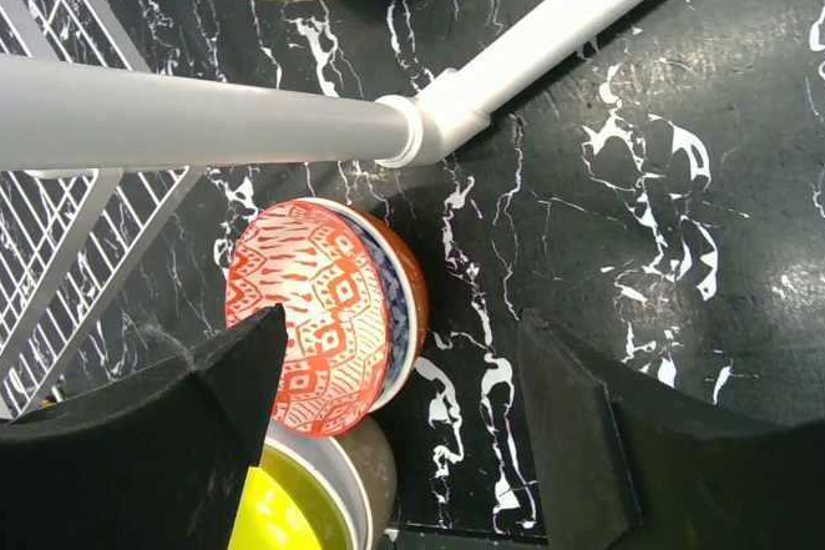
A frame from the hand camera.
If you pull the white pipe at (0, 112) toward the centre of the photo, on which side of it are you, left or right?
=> Right
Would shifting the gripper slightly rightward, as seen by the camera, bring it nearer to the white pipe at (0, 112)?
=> No
